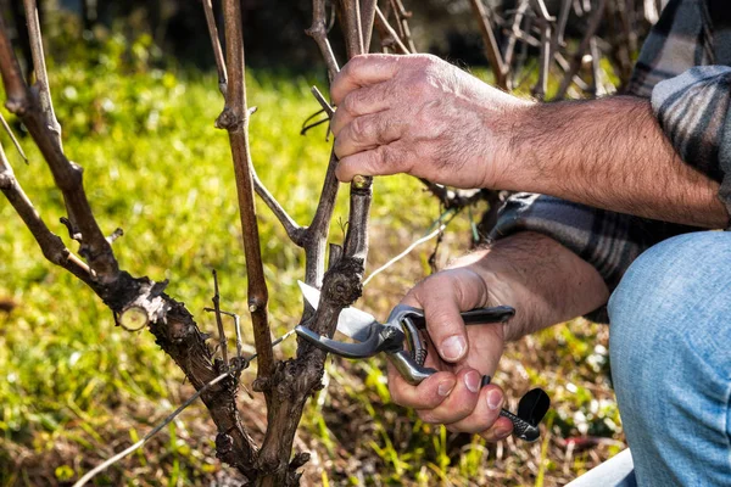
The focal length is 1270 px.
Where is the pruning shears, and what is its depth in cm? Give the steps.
Pixel: (414, 350)
Opposite edges: (302, 294), (548, 401)
Size in the image = √((548 - 302)² + (401 - 294)²) = 268 px
Real size ≈ 20.0 cm
Depth = focal length · real size / size in the image = 1270 · 20.0 / 268 = 94.8 cm
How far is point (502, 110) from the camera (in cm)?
94.2
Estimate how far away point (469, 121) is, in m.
0.930
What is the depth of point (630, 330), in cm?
83.9
